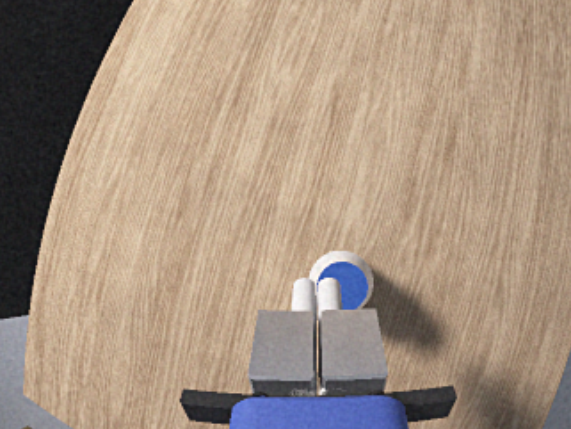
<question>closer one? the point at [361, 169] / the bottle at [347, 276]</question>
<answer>Should be the bottle at [347, 276].</answer>
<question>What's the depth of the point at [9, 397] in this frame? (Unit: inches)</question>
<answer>Roughly 52.8 inches.</answer>
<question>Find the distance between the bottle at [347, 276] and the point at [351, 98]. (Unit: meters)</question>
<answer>approx 0.173 meters</answer>
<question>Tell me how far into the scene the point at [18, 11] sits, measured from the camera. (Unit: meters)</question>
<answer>Roughly 0.364 meters from the viewpoint.</answer>
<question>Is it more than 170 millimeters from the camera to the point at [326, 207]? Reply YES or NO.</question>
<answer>YES</answer>
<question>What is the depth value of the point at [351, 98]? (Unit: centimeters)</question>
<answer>The depth is 30.8 centimeters.</answer>
